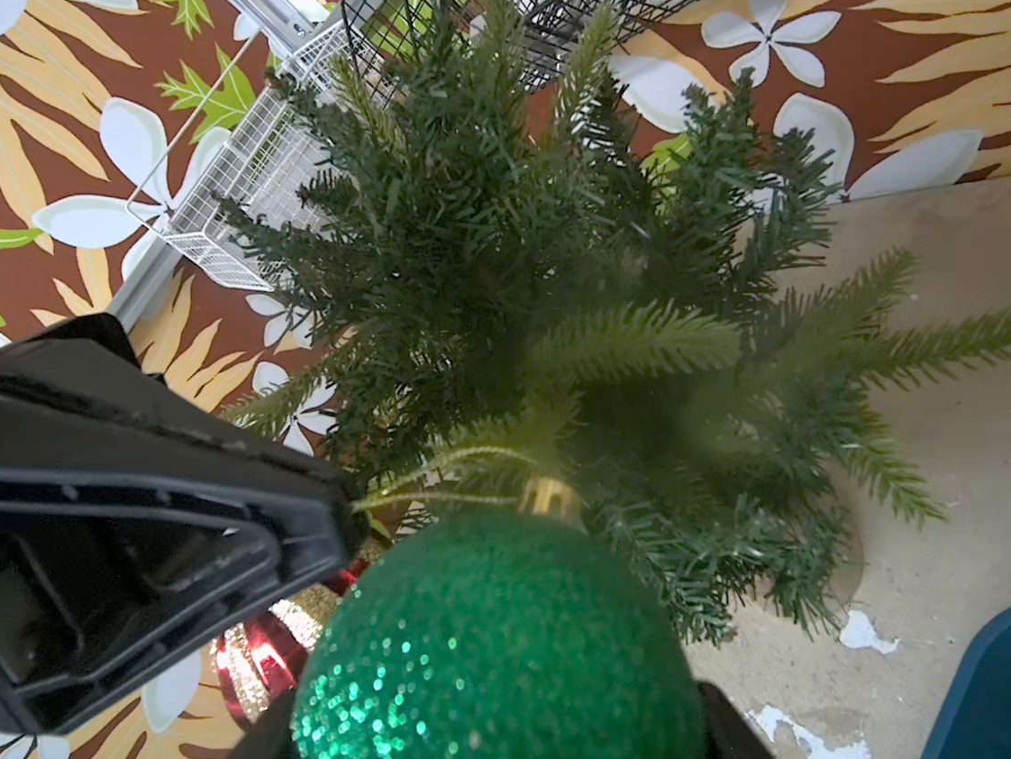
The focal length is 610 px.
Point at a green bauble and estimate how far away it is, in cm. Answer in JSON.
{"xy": [497, 729], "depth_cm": 6.6}
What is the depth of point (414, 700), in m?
0.069
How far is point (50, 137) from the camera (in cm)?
62.9
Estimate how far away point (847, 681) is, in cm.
35.0
